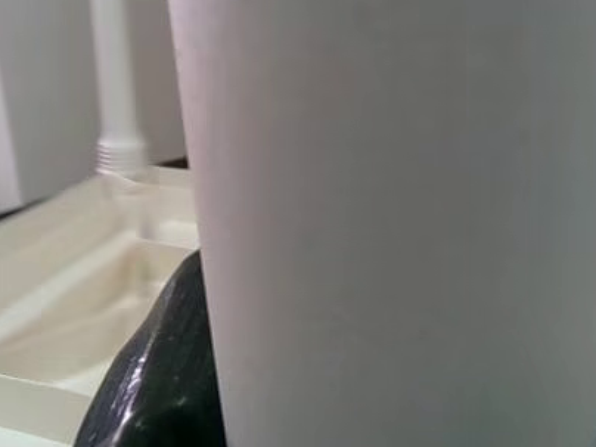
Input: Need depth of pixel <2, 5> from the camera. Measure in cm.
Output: 84.4 cm
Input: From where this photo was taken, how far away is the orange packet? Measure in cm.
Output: no orange packet visible
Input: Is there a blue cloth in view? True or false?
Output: false
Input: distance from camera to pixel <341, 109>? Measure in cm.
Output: 4.8 cm
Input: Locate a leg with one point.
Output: <427, 132>
